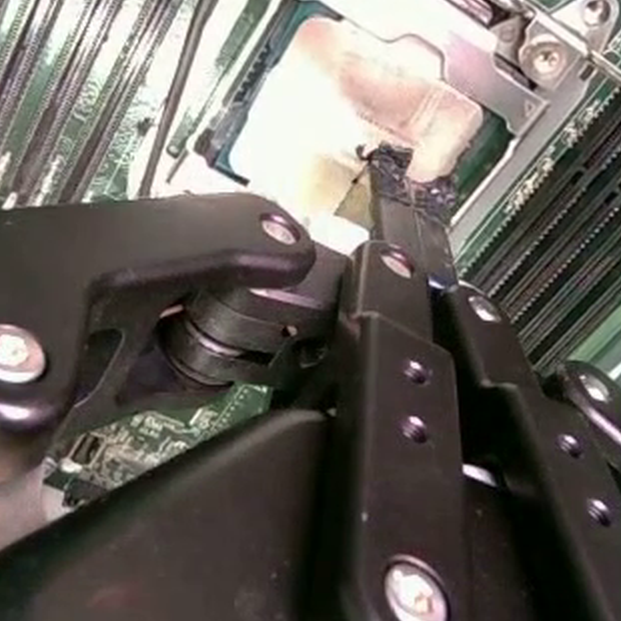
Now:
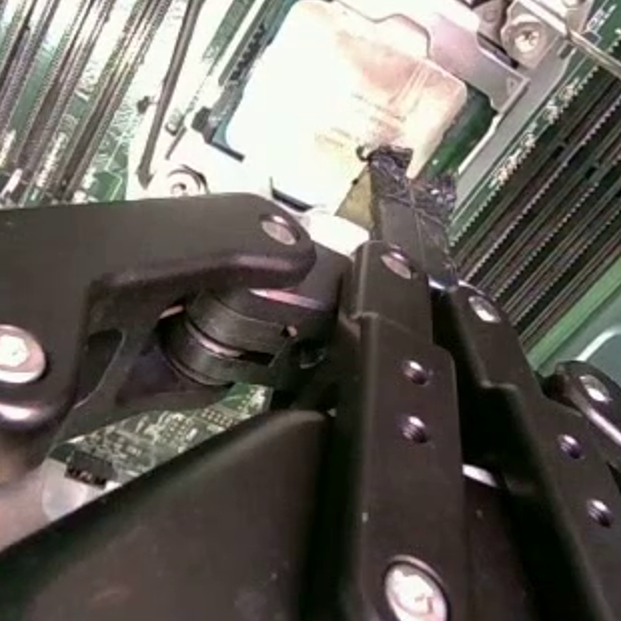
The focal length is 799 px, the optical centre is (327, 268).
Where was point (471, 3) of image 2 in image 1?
[488, 22]
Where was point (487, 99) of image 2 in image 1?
[504, 121]
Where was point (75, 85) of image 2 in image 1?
[72, 105]
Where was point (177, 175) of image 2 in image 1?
hidden
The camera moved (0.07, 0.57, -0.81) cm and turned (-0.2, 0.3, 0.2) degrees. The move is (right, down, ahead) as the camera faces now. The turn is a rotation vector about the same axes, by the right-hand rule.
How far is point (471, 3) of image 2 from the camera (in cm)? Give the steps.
Match in image 1: (488, 22)
Lens distortion: small
With the camera's turn undone = (488, 22) rotated by (0.2, -0.3, -0.2) degrees = (483, 19)
Shift in y = 19 - 3 = 16 px
Pixels from centre = 19 - 268 = -249 px
Depth = (focal length * move down - pixels from centre * move ahead) / shift = (799 * 0.57 - (-249) * (-0.81)) / 16 = (455.43 - 201.69) / 16 = 253.74 / 16 = 15.9 cm
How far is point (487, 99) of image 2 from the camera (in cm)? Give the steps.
Match in image 1: (504, 121)
Lens distortion: small
With the camera's turn undone = (504, 121) rotated by (0.2, -0.3, -0.2) degrees = (499, 118)
Shift in y = 118 - 99 = 19 px
Pixels from centre = 118 - 268 = -150 px
Depth = (focal length * move down - pixels from centre * move ahead) / shift = (799 * 0.57 - (-150) * (-0.81)) / 19 = (455.43 - 121.5) / 19 = 333.93 / 19 = 17.6 cm
